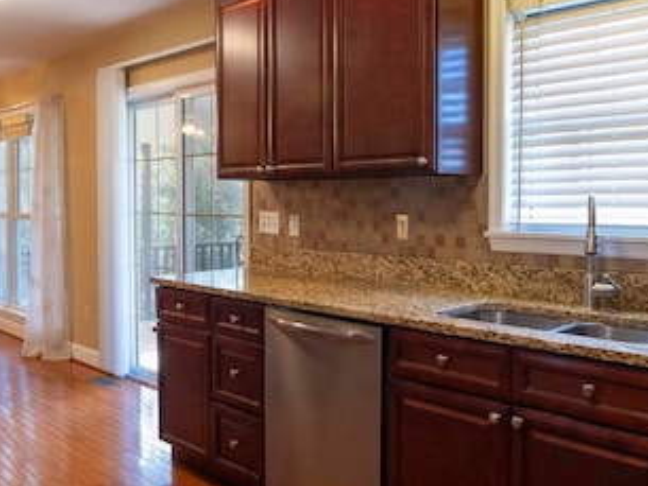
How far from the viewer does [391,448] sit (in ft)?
7.49

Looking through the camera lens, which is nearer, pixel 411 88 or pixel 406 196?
pixel 411 88

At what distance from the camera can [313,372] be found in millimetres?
2514

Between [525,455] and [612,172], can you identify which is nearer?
[525,455]

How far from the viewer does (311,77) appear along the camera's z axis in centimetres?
288

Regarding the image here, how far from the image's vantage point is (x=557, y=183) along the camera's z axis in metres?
2.51

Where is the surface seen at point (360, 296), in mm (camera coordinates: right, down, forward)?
(143, 201, 2647)

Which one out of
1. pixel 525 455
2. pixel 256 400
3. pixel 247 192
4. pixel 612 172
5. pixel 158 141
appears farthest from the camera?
pixel 158 141

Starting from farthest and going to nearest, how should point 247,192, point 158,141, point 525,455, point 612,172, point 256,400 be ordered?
1. point 158,141
2. point 247,192
3. point 256,400
4. point 612,172
5. point 525,455

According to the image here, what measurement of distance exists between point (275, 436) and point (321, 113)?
1306mm

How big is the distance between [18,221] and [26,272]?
1.53 feet

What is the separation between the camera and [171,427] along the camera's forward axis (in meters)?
3.28

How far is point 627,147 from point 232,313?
5.42 feet

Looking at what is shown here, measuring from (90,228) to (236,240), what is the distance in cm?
155

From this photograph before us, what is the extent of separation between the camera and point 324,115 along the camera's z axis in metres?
2.85

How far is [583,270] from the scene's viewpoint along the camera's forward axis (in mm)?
2390

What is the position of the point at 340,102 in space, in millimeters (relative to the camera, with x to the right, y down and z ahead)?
(73, -569, 2768)

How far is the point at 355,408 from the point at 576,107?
132 cm

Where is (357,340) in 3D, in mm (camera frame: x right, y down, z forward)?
(118, 326, 2327)

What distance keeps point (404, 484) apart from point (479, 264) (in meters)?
0.89

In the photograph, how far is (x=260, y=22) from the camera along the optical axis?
10.2 ft

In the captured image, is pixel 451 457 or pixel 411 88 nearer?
pixel 451 457

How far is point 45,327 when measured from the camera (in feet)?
17.7
